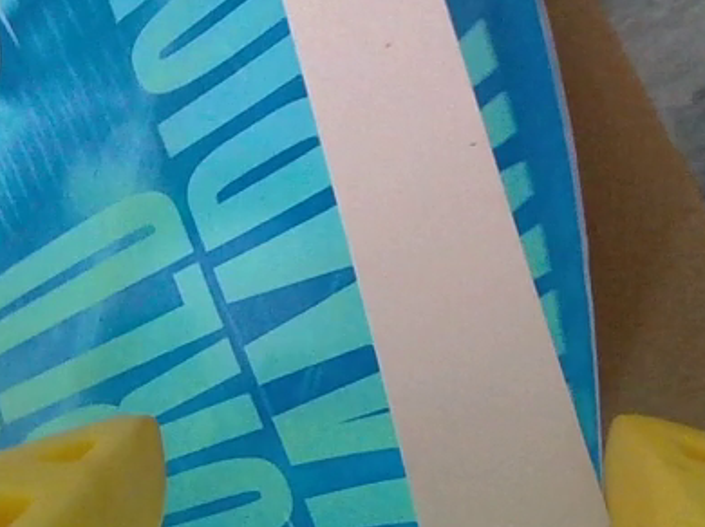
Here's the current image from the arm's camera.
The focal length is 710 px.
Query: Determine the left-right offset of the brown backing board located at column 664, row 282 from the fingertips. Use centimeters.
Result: right by 5.7
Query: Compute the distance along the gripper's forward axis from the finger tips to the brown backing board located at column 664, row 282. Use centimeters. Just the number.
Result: 5.2
